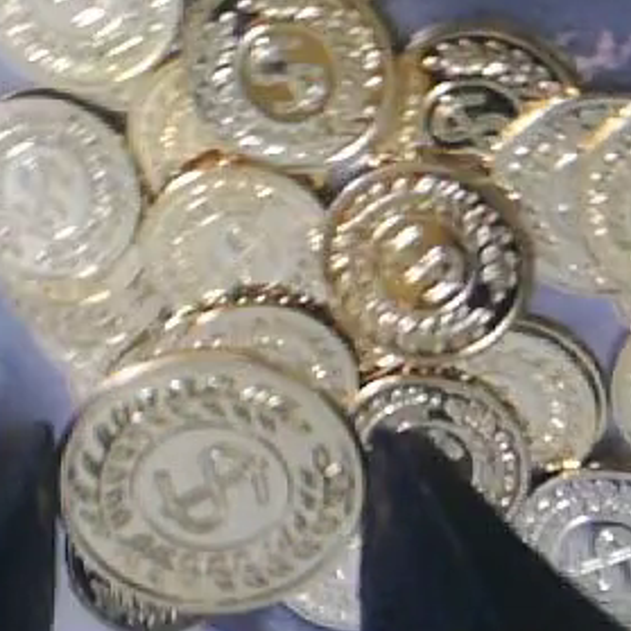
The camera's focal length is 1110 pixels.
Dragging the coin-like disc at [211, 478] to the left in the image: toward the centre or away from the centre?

Away from the centre.

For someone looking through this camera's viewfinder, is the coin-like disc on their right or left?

Left.

